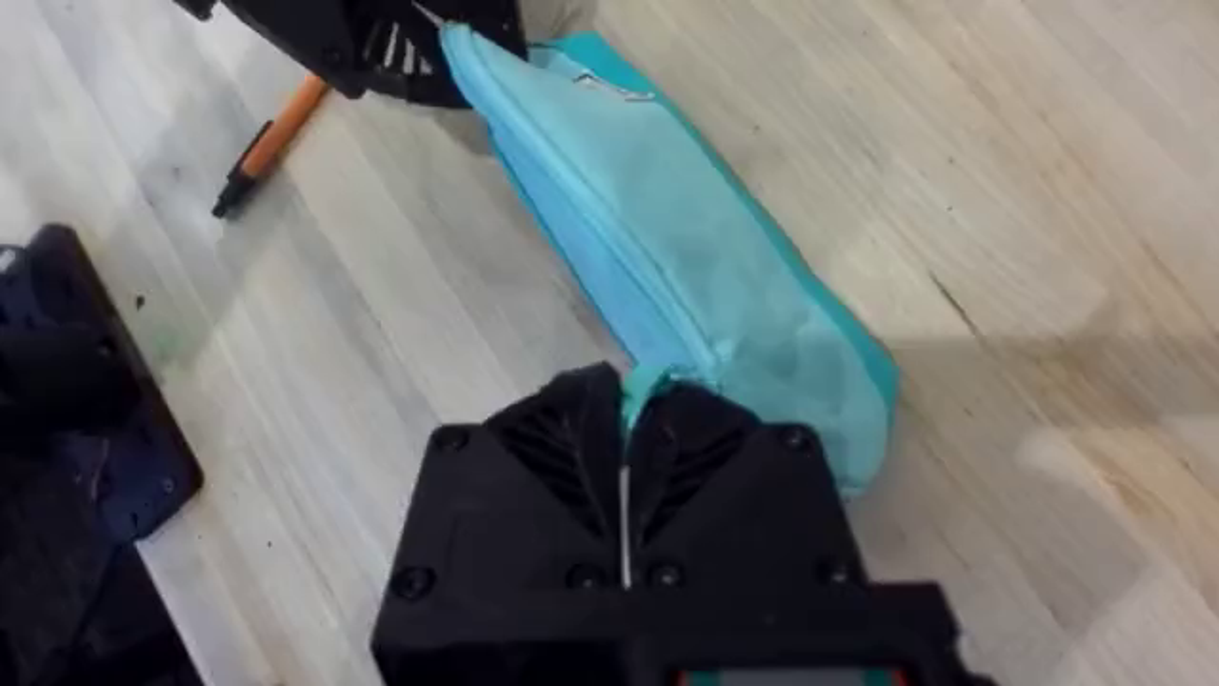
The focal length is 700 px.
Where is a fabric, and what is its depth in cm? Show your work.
Position in the image: (717, 307)
Opposite edges: (485, 40), (864, 486)
Span in pixels = √((864 - 485)² + (486 - 40)²) = 585 px
Physical span ≈ 21.3 cm
Distance from the camera = focal length × physical span / span in pixels = 700 × 21.3 / 585 = 25.5 cm
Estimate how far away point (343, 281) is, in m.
0.378
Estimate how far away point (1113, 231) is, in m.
0.266
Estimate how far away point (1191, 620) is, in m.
0.255
